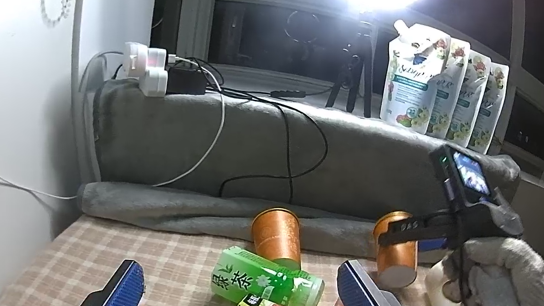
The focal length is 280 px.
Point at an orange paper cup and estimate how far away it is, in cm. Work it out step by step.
Location: (274, 228)
Endpoints: (253, 239), (299, 239)
Span in the image = 299 − 253 = 46 px
Real span ≈ 6.4 cm
Distance = focal length × real span ÷ span in the image = 280 × 6.4 ÷ 46 = 39.0 cm
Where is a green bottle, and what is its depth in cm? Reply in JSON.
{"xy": [242, 273], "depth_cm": 29.9}
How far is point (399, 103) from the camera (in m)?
0.486
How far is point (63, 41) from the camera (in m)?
0.352
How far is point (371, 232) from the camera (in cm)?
41.9
